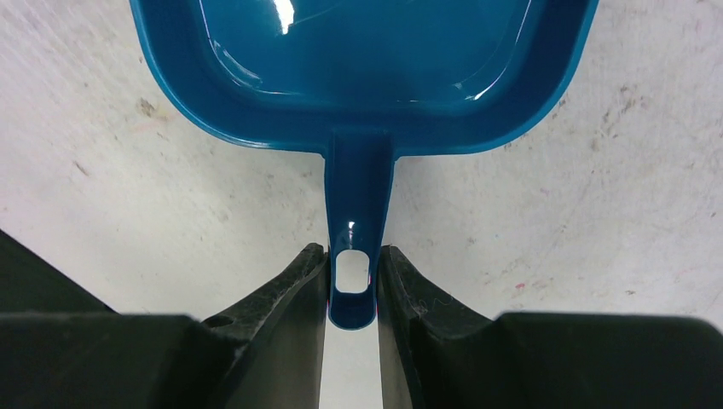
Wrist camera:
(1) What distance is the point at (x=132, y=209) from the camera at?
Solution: 16.2 cm
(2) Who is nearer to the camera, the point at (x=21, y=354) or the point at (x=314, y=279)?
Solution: the point at (x=21, y=354)
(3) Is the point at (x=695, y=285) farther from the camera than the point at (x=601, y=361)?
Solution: yes
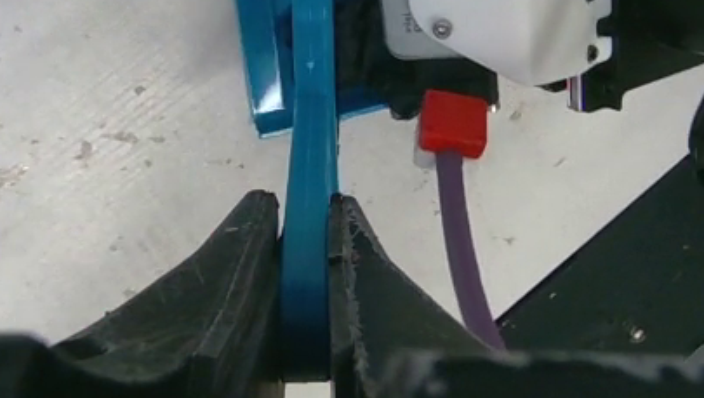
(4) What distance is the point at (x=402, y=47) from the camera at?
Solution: 22.4 cm
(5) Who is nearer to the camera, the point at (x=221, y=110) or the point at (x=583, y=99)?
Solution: the point at (x=583, y=99)
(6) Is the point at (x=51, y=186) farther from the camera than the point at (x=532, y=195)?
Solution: no
